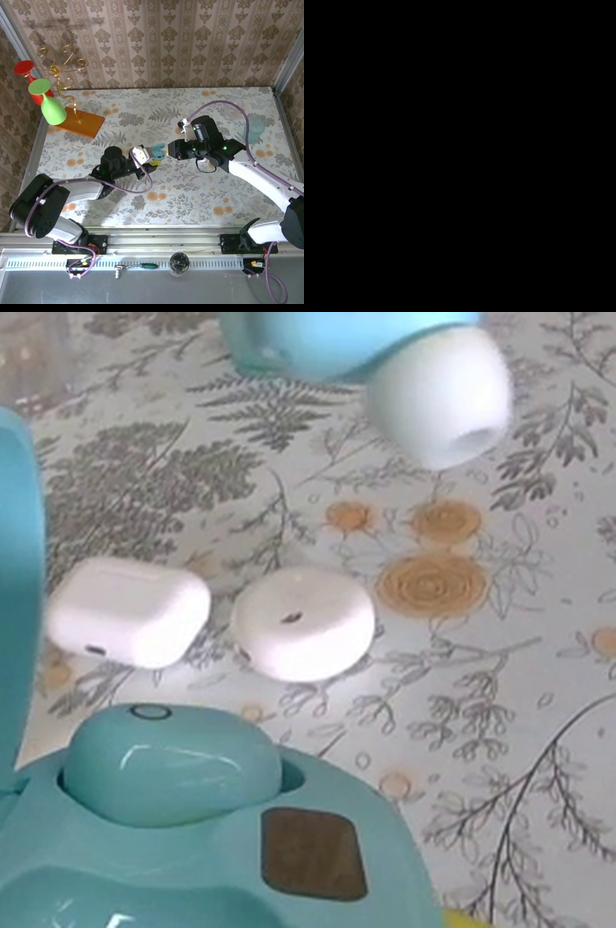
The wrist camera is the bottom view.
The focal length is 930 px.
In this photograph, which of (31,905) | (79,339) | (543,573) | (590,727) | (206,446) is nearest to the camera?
(31,905)

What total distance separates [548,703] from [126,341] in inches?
14.55

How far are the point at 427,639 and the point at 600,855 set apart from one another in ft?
0.32

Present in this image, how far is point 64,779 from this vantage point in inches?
3.42

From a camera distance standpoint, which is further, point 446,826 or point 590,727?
point 590,727

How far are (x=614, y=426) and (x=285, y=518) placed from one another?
0.15 metres

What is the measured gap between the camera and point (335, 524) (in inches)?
15.22

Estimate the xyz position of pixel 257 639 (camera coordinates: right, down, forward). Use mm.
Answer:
(-18, 7, 309)

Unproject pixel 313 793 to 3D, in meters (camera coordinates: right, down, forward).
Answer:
(0.000, 0.017, 0.089)

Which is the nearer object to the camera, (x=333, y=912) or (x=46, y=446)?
(x=333, y=912)

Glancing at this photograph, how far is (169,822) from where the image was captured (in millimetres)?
82

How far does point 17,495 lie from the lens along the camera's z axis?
91mm

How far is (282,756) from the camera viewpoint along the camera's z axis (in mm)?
96

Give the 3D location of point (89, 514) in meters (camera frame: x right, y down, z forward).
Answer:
(-0.099, -0.048, 0.409)

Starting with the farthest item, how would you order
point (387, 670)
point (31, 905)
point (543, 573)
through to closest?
point (543, 573) > point (387, 670) > point (31, 905)

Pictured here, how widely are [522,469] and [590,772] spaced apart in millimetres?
165

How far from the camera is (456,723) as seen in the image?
0.30 metres

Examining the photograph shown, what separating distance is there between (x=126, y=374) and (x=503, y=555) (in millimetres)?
260

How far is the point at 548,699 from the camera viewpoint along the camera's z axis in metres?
0.30

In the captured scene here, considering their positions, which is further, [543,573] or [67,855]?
[543,573]

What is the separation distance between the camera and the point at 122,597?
326 millimetres

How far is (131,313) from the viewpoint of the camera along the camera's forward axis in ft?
1.93
